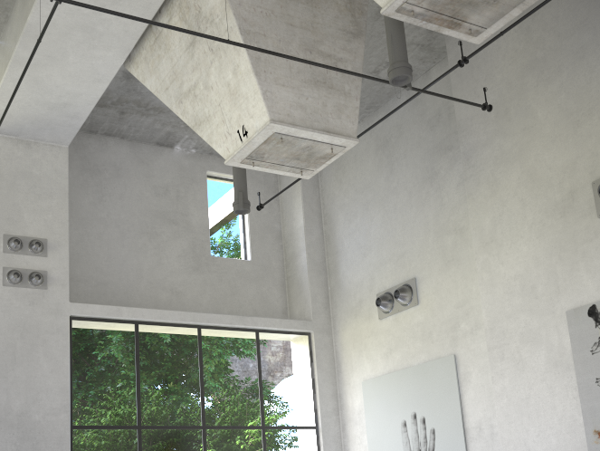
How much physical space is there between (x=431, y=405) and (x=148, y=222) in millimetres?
6002

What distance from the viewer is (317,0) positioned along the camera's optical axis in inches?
390

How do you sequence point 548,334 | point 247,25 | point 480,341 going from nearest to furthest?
1. point 247,25
2. point 548,334
3. point 480,341

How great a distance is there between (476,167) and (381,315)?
3.29 m

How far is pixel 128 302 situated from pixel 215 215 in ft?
90.2

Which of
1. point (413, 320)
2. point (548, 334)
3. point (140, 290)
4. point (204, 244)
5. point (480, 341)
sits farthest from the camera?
point (204, 244)

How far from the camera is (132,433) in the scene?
27.5 m

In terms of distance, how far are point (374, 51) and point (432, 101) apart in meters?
1.30

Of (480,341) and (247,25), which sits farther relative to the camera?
(480,341)

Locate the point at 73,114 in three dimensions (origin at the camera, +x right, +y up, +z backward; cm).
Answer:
(-348, 170, -1233)

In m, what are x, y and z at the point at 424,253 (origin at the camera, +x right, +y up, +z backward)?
(2.00, -0.46, -12.96)

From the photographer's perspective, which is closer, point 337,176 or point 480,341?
point 480,341

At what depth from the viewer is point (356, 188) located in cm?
1484

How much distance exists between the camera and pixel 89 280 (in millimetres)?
13459

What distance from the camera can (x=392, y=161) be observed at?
46.0 ft

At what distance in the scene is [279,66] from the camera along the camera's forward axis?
30.3 feet

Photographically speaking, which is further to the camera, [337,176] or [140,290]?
[337,176]

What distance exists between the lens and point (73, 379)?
1178 inches

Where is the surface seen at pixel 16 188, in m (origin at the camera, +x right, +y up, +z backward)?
(-4.49, 0.58, -12.51)

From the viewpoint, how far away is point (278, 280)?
15559 mm

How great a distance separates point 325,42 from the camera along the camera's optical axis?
9.74 metres

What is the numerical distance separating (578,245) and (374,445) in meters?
5.29

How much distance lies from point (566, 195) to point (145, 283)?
23.9ft
